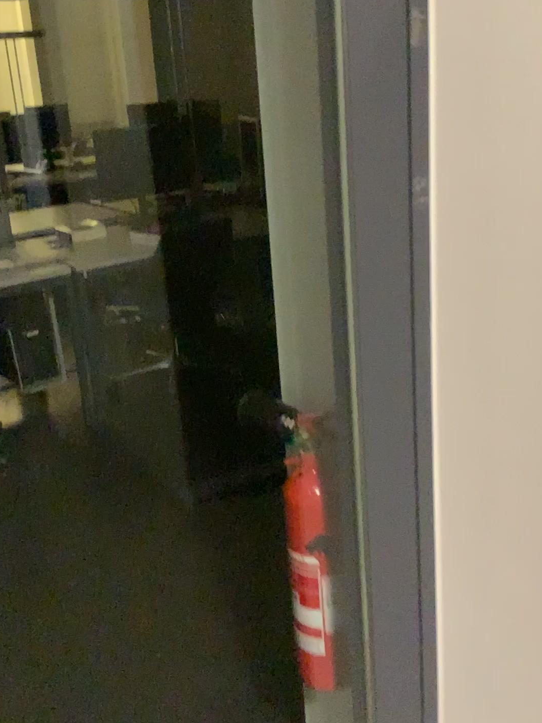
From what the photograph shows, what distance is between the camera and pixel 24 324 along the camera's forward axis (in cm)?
363

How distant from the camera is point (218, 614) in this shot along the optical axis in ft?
7.74

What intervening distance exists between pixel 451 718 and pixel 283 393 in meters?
0.58

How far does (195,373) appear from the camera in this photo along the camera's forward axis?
13.5 ft

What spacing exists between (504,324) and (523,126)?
0.24 meters

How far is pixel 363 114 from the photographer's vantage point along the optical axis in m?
0.96

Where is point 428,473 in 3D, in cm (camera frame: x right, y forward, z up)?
(22, 113, -15)

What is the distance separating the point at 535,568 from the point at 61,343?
2965 millimetres

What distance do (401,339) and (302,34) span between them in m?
0.44

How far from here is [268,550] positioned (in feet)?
8.70

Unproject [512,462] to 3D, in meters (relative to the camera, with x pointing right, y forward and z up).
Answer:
(0.31, 1.04, -0.13)

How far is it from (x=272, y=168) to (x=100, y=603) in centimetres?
157

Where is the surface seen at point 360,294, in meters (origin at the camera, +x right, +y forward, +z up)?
(0.11, 1.03, 0.09)

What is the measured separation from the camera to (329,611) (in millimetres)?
1354

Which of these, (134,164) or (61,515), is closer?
(61,515)

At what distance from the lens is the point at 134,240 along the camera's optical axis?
12.9ft

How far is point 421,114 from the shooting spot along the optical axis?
1.00 meters

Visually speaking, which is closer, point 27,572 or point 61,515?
point 27,572

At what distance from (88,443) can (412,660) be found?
8.27 ft

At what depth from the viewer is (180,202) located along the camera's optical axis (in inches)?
170

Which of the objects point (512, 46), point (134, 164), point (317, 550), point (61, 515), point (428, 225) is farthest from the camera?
point (134, 164)

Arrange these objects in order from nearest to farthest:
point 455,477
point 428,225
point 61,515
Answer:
1. point 428,225
2. point 455,477
3. point 61,515

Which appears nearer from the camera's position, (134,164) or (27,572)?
(27,572)
